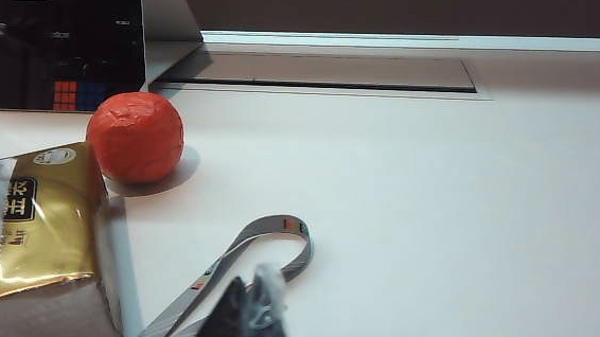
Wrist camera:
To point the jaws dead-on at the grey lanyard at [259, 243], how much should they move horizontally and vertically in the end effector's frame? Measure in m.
Shift 0.019 m left and 0.175 m down.
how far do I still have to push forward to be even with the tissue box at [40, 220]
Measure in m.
0.121 m forward.
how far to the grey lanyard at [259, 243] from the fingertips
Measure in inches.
About 9.5 in straight-line.
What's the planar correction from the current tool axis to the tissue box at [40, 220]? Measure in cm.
The gripper should go 13.0 cm left and 10.9 cm down.
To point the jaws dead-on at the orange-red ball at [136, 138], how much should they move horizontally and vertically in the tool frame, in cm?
Shift 11.2 cm left and 12.8 cm down.
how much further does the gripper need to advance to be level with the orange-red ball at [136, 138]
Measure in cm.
That'd be 22.1 cm.
